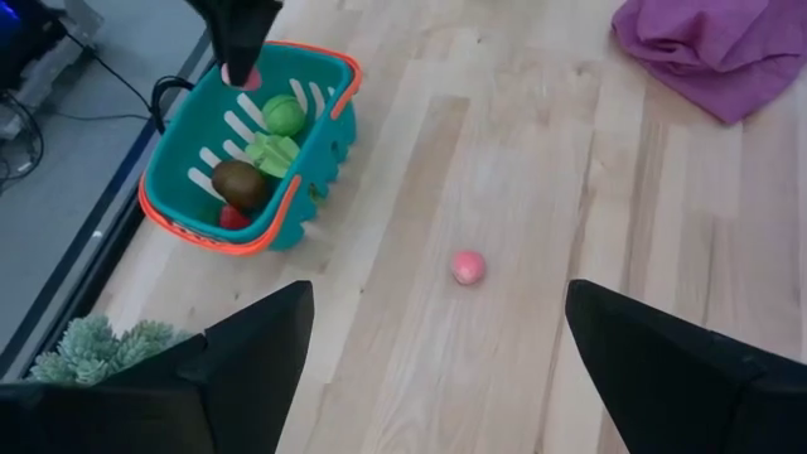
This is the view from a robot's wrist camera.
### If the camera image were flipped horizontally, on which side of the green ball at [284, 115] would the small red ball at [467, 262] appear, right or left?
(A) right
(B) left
(B) left

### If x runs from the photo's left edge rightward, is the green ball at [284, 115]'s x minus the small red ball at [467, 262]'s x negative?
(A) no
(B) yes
(B) yes

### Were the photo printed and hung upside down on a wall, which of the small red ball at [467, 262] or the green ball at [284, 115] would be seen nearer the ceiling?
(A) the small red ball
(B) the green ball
(A) the small red ball

